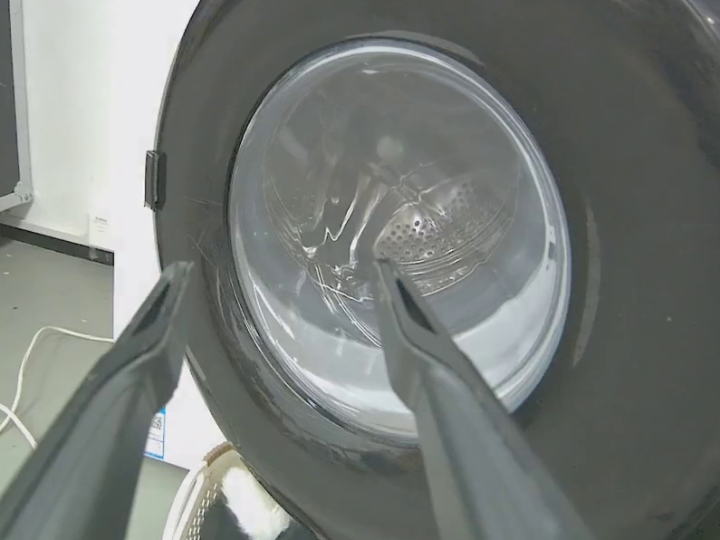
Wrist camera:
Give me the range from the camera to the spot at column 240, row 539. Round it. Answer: Around 0.49 m.
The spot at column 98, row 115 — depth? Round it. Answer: Around 0.98 m.
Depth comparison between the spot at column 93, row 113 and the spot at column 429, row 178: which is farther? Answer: The spot at column 93, row 113.
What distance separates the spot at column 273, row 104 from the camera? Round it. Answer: Around 0.43 m.
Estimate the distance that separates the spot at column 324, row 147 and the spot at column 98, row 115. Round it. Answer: Around 0.84 m.
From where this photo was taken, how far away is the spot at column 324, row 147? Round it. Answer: Around 0.45 m.
